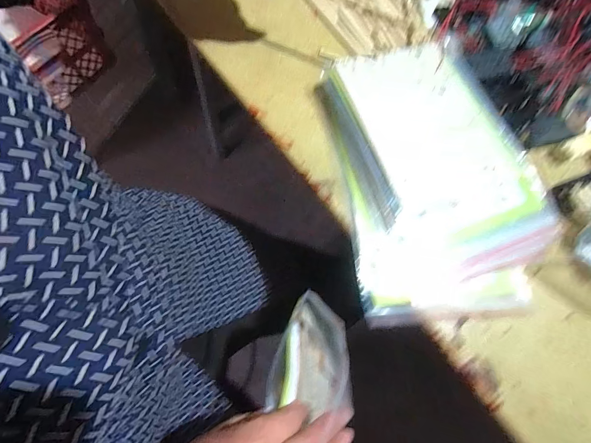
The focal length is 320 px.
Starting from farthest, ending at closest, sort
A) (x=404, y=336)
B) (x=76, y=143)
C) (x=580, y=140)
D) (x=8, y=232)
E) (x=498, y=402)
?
(x=404, y=336)
(x=580, y=140)
(x=498, y=402)
(x=76, y=143)
(x=8, y=232)

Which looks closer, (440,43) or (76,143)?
(76,143)

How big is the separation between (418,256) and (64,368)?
262 millimetres

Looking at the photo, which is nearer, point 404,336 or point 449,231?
point 449,231

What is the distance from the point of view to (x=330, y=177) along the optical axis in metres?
0.324

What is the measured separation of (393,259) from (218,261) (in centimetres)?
24.2

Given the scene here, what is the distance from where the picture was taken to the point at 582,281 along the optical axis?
0.313m

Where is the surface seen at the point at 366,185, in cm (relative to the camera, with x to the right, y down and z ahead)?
(6.9, -3.5, 31.3)

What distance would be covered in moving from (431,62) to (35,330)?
0.406 meters

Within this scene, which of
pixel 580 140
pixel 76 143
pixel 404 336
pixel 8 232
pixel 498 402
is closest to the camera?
pixel 8 232

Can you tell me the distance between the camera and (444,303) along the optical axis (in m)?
0.285

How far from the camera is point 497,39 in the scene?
14.49 inches

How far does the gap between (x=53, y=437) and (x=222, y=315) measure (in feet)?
0.891

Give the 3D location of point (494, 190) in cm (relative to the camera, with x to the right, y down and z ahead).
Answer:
(19.0, -3.0, 30.7)

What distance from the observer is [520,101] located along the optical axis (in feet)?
1.164

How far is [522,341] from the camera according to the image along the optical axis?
0.288 metres

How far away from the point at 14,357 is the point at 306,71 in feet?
1.159

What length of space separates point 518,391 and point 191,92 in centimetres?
120.7

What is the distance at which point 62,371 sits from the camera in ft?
0.514

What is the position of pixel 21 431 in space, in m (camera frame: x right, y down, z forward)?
(-0.120, 0.092, 0.141)

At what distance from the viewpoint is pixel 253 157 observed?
116.9 cm

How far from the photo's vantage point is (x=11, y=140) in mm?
155

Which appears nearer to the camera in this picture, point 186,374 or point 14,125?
point 14,125
